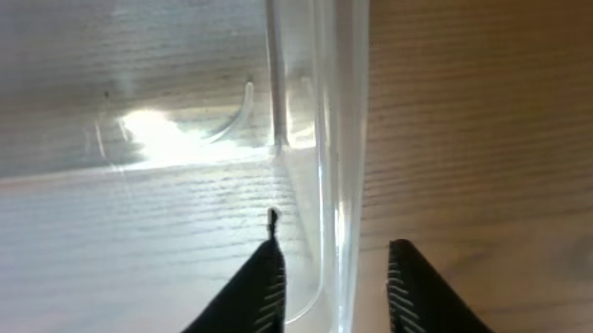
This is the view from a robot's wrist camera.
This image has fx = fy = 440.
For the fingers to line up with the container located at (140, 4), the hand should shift three inches to the left.
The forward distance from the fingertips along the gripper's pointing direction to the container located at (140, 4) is four inches.
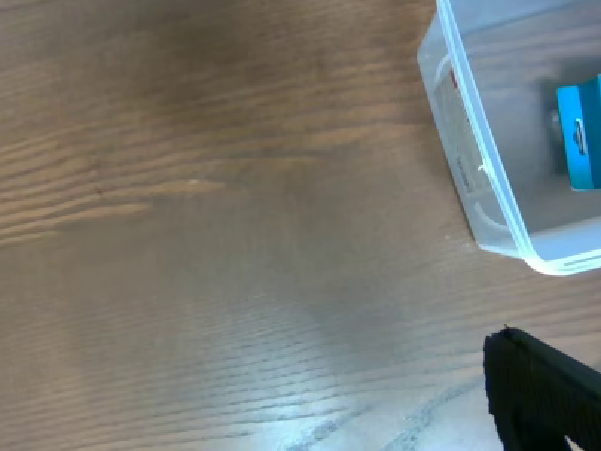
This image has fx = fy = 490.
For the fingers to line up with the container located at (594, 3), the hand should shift eleven inches to the right.
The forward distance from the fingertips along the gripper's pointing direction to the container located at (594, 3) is thirteen inches.
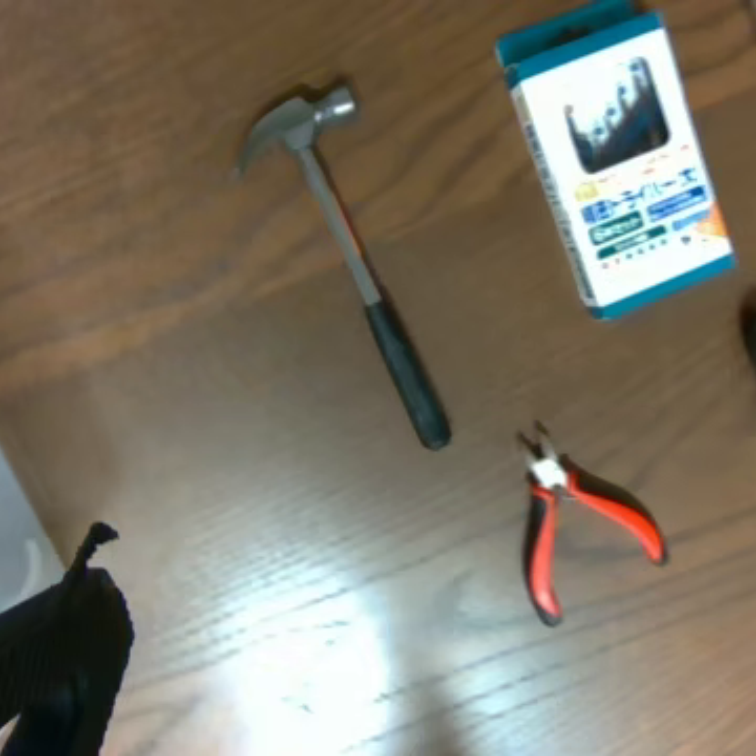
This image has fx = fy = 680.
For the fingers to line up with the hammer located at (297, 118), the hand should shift three inches to the left.
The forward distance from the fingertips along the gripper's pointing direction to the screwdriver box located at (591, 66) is eleven inches.
